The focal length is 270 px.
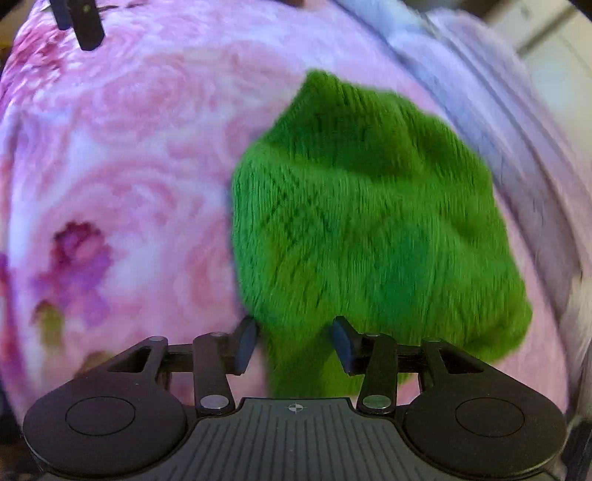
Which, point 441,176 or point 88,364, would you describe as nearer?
point 88,364

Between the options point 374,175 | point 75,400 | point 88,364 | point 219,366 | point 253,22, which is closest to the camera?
point 75,400

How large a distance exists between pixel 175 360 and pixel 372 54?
1.574 ft

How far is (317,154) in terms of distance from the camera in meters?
0.148

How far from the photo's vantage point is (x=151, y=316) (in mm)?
127

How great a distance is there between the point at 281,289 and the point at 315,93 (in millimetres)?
109

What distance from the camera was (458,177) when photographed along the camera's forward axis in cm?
16.7

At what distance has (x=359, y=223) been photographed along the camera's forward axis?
0.454ft

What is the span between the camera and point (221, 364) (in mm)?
71

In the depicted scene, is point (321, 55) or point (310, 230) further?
point (321, 55)

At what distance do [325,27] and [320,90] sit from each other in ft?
1.028

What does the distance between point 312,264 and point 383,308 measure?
4.3cm

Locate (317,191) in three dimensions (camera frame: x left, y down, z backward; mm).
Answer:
(-14, -31, -138)

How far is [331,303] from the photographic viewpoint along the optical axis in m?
0.128

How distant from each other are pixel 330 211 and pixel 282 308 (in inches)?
2.11

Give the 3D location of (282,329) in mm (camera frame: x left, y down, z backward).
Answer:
(3, 34, -120)

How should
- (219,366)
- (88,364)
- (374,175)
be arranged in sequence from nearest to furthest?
(219,366), (88,364), (374,175)

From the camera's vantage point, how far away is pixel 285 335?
119 mm

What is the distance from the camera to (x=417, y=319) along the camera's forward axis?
12.9 centimetres

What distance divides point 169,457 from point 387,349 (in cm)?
6.9

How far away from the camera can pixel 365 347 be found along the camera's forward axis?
9.0cm

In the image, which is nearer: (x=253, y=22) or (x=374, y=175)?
(x=374, y=175)

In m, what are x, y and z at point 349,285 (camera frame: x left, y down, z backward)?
(-0.029, 0.016, -0.132)
